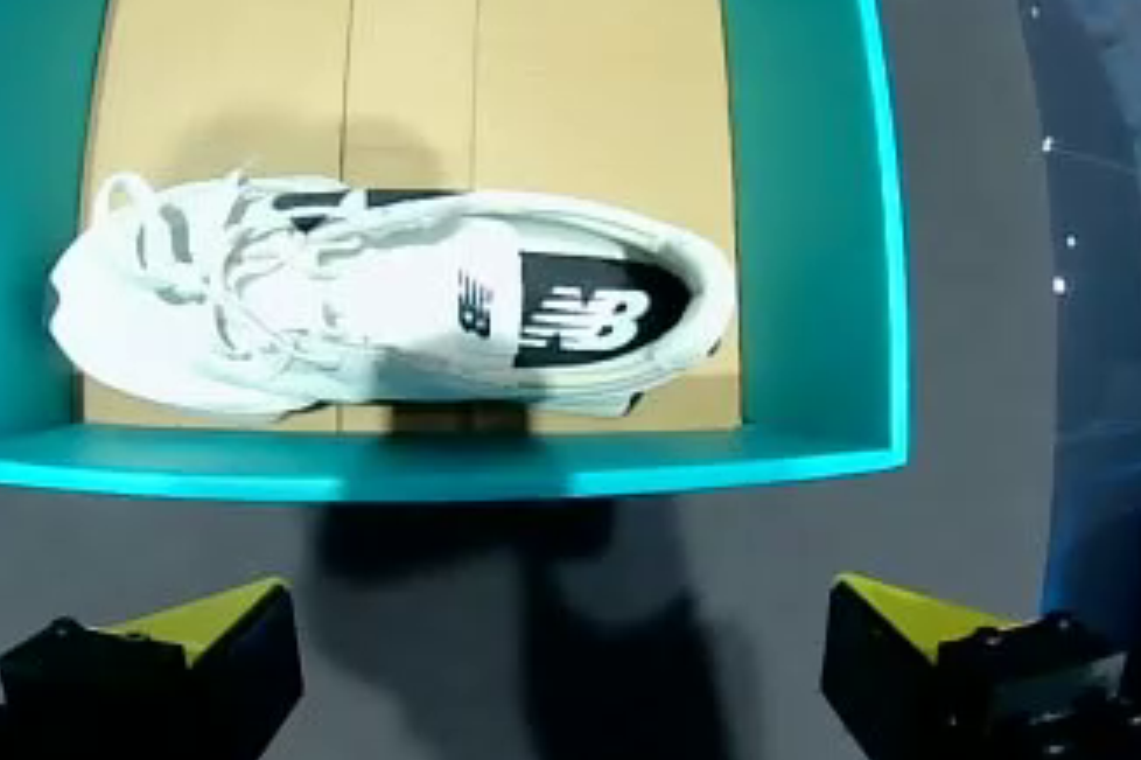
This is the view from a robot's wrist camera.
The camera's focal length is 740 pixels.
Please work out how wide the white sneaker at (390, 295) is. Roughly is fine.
roughly 8 cm
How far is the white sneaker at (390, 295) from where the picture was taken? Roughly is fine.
roughly 27 cm
